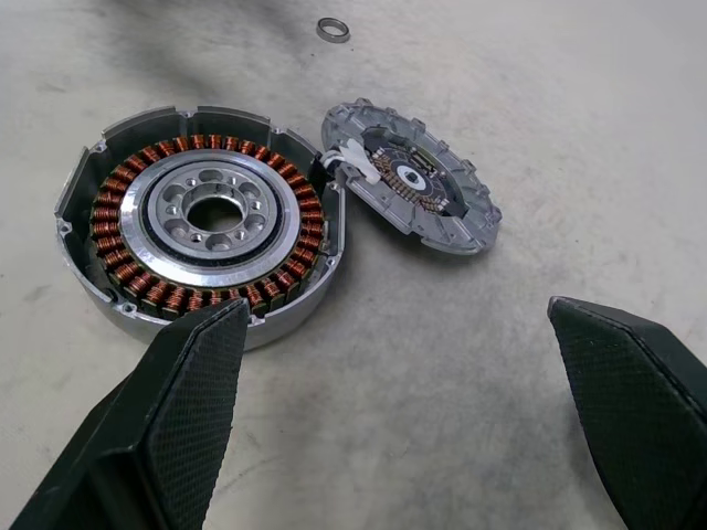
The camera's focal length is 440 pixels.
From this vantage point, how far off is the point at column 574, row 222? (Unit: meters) around 0.215 meters
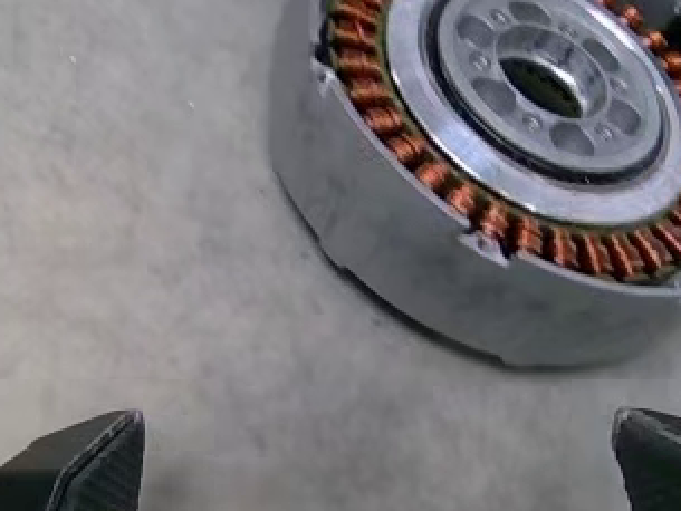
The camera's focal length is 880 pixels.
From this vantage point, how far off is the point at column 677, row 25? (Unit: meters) around 0.186 meters
